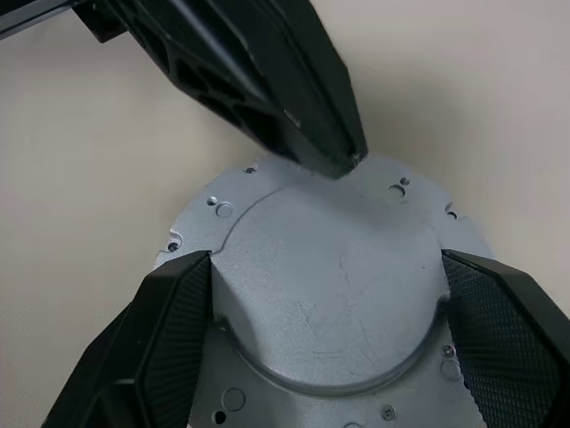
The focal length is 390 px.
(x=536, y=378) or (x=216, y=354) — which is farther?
(x=216, y=354)

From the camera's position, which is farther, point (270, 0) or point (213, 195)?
point (213, 195)

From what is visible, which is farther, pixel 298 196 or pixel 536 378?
pixel 298 196

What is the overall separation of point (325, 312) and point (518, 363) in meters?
0.038

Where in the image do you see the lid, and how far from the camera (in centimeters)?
(324, 282), 9.2 centimeters

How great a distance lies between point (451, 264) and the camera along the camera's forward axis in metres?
0.090

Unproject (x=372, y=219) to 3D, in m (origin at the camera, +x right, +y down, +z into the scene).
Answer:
(0.022, 0.002, 0.099)

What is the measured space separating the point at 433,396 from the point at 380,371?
0.042ft

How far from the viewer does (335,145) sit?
74mm

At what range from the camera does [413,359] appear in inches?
3.37

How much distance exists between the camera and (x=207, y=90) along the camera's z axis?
8.0 centimetres

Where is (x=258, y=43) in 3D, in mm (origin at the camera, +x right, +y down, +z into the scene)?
(-4, -28, 65)

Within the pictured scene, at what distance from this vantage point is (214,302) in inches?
3.61

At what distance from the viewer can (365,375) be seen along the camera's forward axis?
8.3cm

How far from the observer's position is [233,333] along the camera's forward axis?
0.088 metres

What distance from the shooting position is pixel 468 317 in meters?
0.082

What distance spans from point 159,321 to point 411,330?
0.055 m
